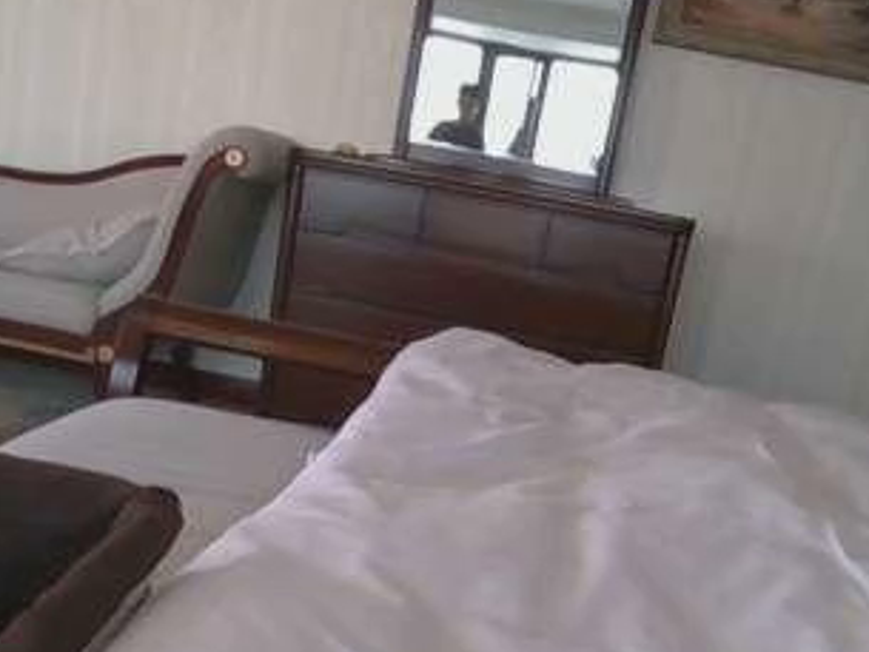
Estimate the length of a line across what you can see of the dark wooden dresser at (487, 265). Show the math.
Real span ≈ 112.9 cm
Edge pixels: (284, 234), (676, 294)
Span in pixels = √((676 − 284)² + (294 − 234)²) = 397 px
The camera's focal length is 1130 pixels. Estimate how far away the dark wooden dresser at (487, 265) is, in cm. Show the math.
Depth = focal length × real span / span in pixels = 1130 × 112.9 / 397 = 321.4 cm
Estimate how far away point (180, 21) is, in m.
3.58
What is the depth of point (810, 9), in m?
3.42
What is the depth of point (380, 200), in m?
3.19
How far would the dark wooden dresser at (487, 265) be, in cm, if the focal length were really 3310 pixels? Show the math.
Depth = focal length × real span / span in pixels = 3310 × 112.9 / 397 = 941.3 cm
